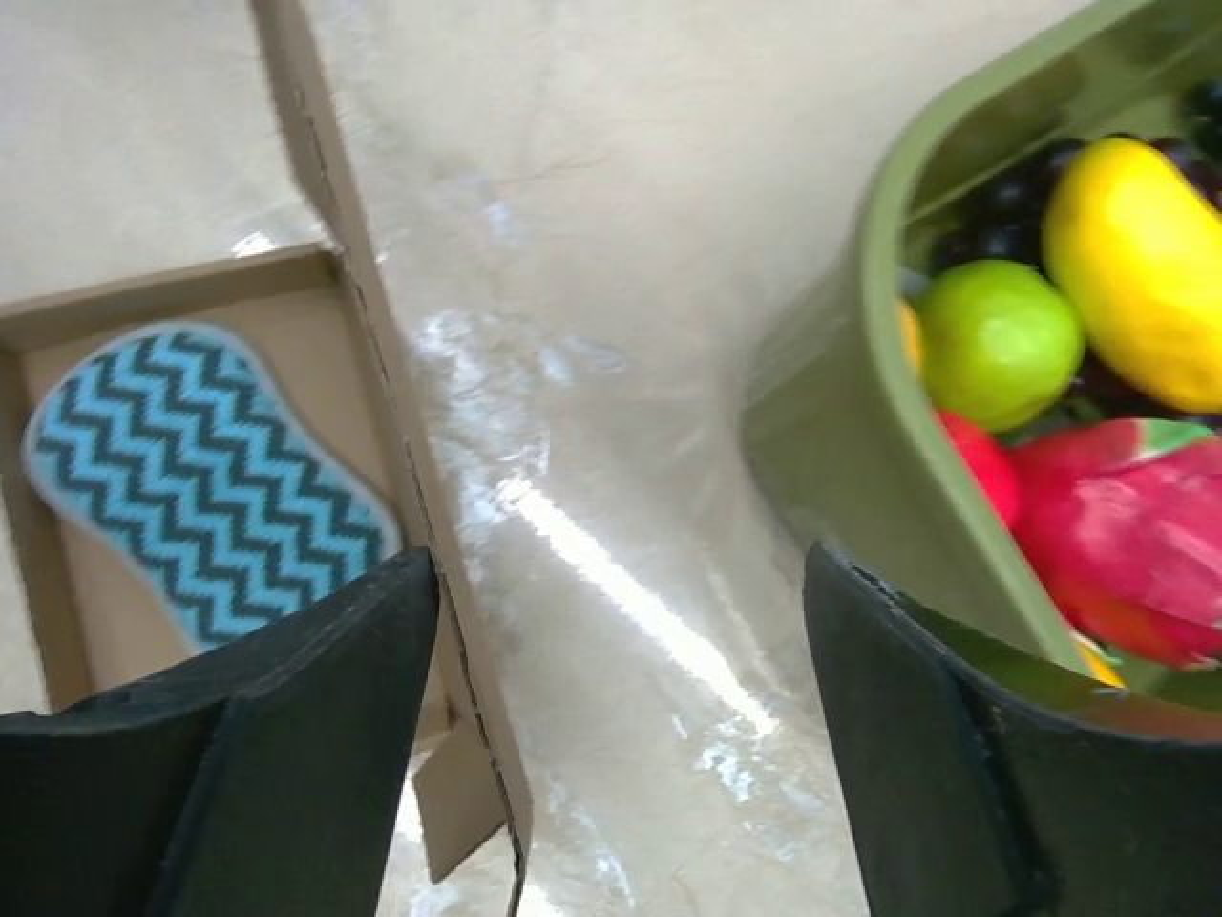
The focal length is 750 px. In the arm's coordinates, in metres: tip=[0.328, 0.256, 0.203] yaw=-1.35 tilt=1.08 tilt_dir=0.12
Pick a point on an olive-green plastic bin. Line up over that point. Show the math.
Olive-green plastic bin: pixel (850, 453)
Going straight down, the gripper lands at: (546, 592)
Gap right in the picture ≈ 0.083 m
Gap up in the picture ≈ 0.039 m
Picture right, in the arm's axes = (cos(yaw), sin(yaw)) = (cos(-1.35), sin(-1.35)) = (0.219, -0.976)
Picture up, in the arm's axes = (-sin(yaw), cos(yaw)) = (0.976, 0.219)
Move = gap right * picture right + gap up * picture up = 0.083 * (0.219, -0.976) + 0.039 * (0.976, 0.219) = (0.056, -0.072) m
Target = tip + move = (0.328, 0.256) + (0.056, -0.072) = (0.384, 0.184) m
Distance to move = sqrt(0.056^2 + (-0.072)^2) = 0.091 m
Lined up before moving (within 0.02 m)? 0.091 >= 0.02, so no
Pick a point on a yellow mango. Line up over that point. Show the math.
Yellow mango: pixel (1131, 230)
Going straight down, the gripper lands at: (546, 592)
Gap right in the picture ≈ 0.205 m
Gap up in the picture ≈ 0.130 m
Picture right, in the arm's axes = (cos(yaw), sin(yaw)) = (cos(-1.35), sin(-1.35)) = (0.219, -0.976)
Picture up, in the arm's axes = (-sin(yaw), cos(yaw)) = (0.976, 0.219)
Move = gap right * picture right + gap up * picture up = 0.205 * (0.219, -0.976) + 0.130 * (0.976, 0.219) = (0.172, -0.172) m
Target = tip + move = (0.328, 0.256) + (0.172, -0.172) = (0.500, 0.084) m
Distance to move = sqrt(0.172^2 + (-0.172)^2) = 0.243 m
Lined up before moving (within 0.02 m)? 0.243 >= 0.02, so no
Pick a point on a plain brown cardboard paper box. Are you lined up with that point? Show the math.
Plain brown cardboard paper box: pixel (308, 304)
Going straight down, the gripper lands at: (546, 592)
Gap right in the picture ≈ -0.107 m
Gap up in the picture ≈ 0.122 m
Picture right, in the arm's axes = (cos(yaw), sin(yaw)) = (cos(-1.35), sin(-1.35)) = (0.219, -0.976)
Picture up, in the arm's axes = (-sin(yaw), cos(yaw)) = (0.976, 0.219)
Move = gap right * picture right + gap up * picture up = -0.107 * (0.219, -0.976) + 0.122 * (0.976, 0.219) = (0.096, 0.131) m
Target = tip + move = (0.328, 0.256) + (0.096, 0.131) = (0.424, 0.387) m
Distance to move = sqrt(0.096^2 + 0.131^2) = 0.162 m
Lined up (within 0.02 m)? 0.162 >= 0.02, so no
